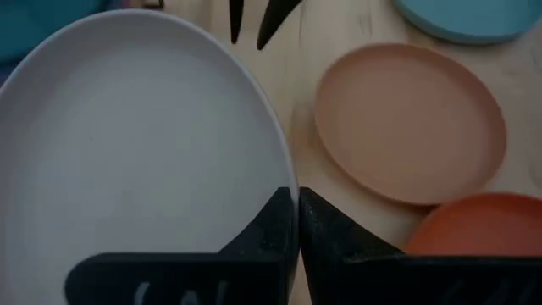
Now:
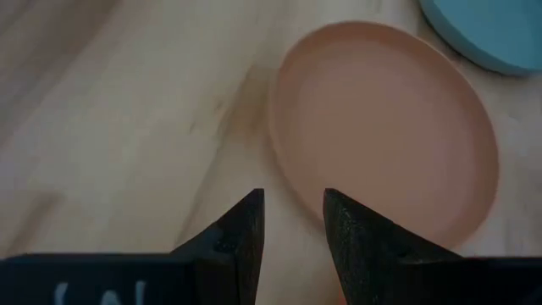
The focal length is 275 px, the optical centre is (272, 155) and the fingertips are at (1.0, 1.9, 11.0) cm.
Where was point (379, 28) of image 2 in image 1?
[377, 47]
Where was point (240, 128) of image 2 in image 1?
[302, 148]
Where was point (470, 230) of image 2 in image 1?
[488, 178]
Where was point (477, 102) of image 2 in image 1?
[474, 80]
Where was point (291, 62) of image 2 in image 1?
[321, 92]
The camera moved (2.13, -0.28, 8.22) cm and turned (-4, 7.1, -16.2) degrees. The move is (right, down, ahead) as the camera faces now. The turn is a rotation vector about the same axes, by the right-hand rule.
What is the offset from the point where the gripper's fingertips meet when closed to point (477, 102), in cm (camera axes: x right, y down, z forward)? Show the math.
Match in image 1: (474, 80)
Lens distortion: small
With the camera's turn undone = (474, 80) rotated by (4, -7.1, 16.2) degrees = (442, 118)
Parallax in x = 442 − 477 = -35 px
Pixels from centre = 442 − 272 = 170 px
Depth = (focal length × move right − pixels from centre × move ahead) ÷ parallax = (275 × 2.13 − 170 × 8.22) ÷ (-35) = (585.75 − 1397.4) ÷ (-35) = -811.65 ÷ (-35) = 23.2 cm
Right of the camera = (x − centre x) × depth ÷ focal length = (477 − 272) × 23.2 ÷ 275 = 17.3 cm
Down from the camera = (y − centre y) × depth ÷ focal length = (102 − 155) × 23.2 ÷ 275 = -4.5 cm
Offset = (right, down, depth) − fingertips = (17.3, -4.5, 23.2) − (1.0, 1.9, 11.0) = (16.3, -6.4, 12.2) cm
Is that point where the fingertips would close? no
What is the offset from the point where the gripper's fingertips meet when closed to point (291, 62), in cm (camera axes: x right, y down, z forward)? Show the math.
Match in image 1: (321, 92)
Lens distortion: small
With the camera's turn undone = (321, 92) rotated by (4, -7.1, 16.2) degrees = (306, 85)
Parallax in y = 85 − 62 = 23 px
Pixels from centre = 85 − 155 = -70 px
Depth = (focal length × move down − pixels from centre × move ahead) ÷ parallax = (275 × (-0.28) − (-70) × 8.22) ÷ 23 = (-77 − (-575.4)) ÷ 23 = 498.4 ÷ 23 = 21.7 cm
Right of the camera = (x − centre x) × depth ÷ focal length = (291 − 272) × 21.7 ÷ 275 = 1.5 cm
Down from the camera = (y − centre y) × depth ÷ focal length = (62 − 155) × 21.7 ÷ 275 = -7.3 cm
Offset = (right, down, depth) − fingertips = (1.5, -7.3, 21.7) − (1.0, 1.9, 11.0) = (0.5, -9.2, 10.7) cm
Is that point where the fingertips would close? no
